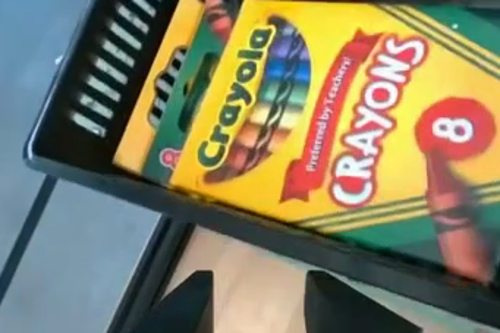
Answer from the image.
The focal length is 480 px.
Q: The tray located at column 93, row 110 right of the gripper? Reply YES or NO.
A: NO
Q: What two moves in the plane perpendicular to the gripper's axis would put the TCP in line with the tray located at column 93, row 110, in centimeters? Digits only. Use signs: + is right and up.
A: (-5.2, 3.2)
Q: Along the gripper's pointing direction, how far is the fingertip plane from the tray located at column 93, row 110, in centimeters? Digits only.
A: 6.9
